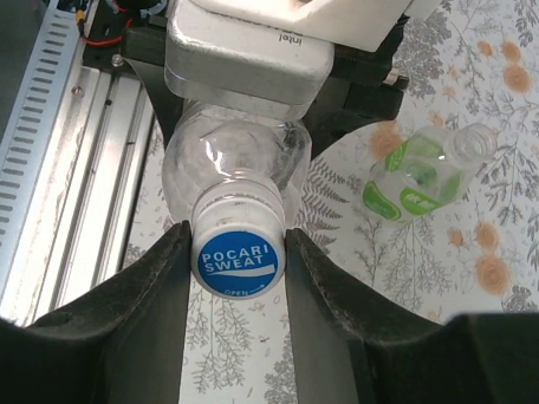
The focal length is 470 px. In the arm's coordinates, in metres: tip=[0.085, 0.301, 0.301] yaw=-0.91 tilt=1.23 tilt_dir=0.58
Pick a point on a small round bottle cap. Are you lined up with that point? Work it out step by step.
Small round bottle cap: pixel (236, 226)
Where the gripper would land if lowered vertically: (238, 237)
Error right in the image ≈ -0.002 m
Error up in the image ≈ 0.000 m
Image right, in the arm's axes = (cos(yaw), sin(yaw)) = (cos(-0.91), sin(-0.91)) = (0.614, -0.790)
Image up, in the arm's axes = (-sin(yaw), cos(yaw)) = (0.790, 0.614)
Move = error right * image right + error up * image up = -0.002 * (0.614, -0.790) + 0.000 * (0.790, 0.614) = (-0.001, 0.002) m
Target = tip + move = (0.085, 0.301) + (-0.001, 0.002) = (0.084, 0.303) m
Length of the move = sqrt((-0.001)^2 + 0.002^2) = 0.002 m
Lined up (within 0.02 m)? 0.002 < 0.02, so yes
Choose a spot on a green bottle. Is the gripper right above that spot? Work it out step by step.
Green bottle: pixel (426, 174)
Where the gripper would land if lowered vertically: (238, 237)
Error right in the image ≈ 0.195 m
Error up in the image ≈ 0.103 m
Image right, in the arm's axes = (cos(yaw), sin(yaw)) = (cos(-0.91), sin(-0.91)) = (0.614, -0.790)
Image up, in the arm's axes = (-sin(yaw), cos(yaw)) = (0.790, 0.614)
Move = error right * image right + error up * image up = 0.195 * (0.614, -0.790) + 0.103 * (0.790, 0.614) = (0.201, -0.091) m
Target = tip + move = (0.085, 0.301) + (0.201, -0.091) = (0.286, 0.210) m
Length of the move = sqrt(0.201^2 + (-0.091)^2) = 0.221 m
Lined up (within 0.02 m)? 0.221 >= 0.02, so no
